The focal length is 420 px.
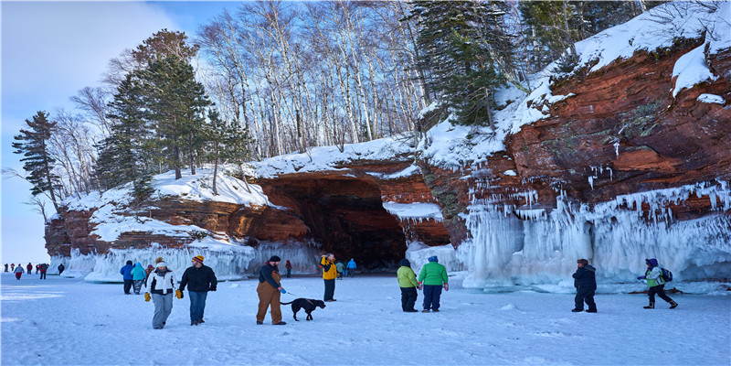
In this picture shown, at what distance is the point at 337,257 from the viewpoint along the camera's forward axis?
33406 millimetres

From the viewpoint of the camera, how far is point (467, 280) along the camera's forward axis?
56.1ft

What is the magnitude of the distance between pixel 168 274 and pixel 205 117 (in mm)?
24448

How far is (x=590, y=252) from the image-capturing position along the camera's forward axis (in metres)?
14.8

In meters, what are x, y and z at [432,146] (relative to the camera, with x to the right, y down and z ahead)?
(3.01, -1.62, 18.91)

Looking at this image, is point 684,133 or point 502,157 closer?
point 684,133

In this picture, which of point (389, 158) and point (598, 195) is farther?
point (389, 158)

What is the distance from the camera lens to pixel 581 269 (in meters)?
9.13

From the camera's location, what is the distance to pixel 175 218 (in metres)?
24.8

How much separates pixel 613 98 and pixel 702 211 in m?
4.33

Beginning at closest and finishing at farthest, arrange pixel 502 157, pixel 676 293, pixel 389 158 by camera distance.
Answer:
1. pixel 676 293
2. pixel 502 157
3. pixel 389 158

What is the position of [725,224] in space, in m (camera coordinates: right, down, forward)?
(10.34, 1.19, 12.09)

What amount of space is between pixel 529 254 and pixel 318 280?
11386 millimetres

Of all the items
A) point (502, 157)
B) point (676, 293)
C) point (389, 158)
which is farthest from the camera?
point (389, 158)

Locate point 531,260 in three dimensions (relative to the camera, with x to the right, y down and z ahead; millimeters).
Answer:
(6298, 2932, 16000)

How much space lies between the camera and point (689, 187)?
1271cm

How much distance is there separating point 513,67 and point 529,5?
11.3 ft

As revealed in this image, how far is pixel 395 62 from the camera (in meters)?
27.4

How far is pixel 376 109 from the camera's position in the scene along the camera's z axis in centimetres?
2814

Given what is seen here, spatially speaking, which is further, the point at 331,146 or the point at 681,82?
the point at 331,146

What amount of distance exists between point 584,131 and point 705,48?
3901mm

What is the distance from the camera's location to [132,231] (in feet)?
79.6

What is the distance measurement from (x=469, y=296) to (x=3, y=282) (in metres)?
28.4
